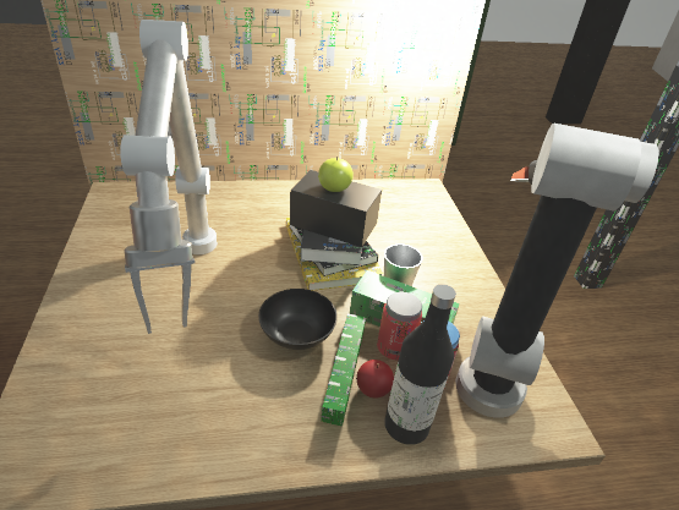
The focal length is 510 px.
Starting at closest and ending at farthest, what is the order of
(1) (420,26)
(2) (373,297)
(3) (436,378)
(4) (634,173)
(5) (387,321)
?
(4) (634,173) → (3) (436,378) → (5) (387,321) → (2) (373,297) → (1) (420,26)

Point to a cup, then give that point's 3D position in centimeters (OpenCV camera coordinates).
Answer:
[401, 259], at (13.5, 1.1, 109.4)

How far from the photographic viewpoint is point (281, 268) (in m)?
1.14

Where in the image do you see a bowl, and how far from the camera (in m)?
[297, 318], 1.012 m

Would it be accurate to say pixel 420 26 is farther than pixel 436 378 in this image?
Yes

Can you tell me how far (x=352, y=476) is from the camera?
0.77m

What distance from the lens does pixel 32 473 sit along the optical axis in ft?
2.40

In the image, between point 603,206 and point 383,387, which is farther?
point 383,387

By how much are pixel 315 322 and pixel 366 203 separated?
26.7cm

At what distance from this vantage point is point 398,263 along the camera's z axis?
3.608ft

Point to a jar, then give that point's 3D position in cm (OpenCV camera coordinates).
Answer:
(398,322), at (10.3, 11.9, 89.1)

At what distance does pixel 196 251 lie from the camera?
44.85 inches

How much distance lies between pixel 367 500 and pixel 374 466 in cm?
69.0

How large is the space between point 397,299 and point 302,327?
20.5cm

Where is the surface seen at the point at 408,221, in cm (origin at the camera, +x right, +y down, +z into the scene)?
(17.9, -8.6, 132.4)

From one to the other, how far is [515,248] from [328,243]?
1526 mm

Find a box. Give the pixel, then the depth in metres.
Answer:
[334,209], 1.060 metres

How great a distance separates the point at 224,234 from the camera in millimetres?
1219

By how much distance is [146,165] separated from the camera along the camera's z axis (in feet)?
2.31

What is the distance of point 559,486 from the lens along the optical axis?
1461 mm

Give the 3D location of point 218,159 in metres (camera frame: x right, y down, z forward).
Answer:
(-0.328, -0.258, 1.369)
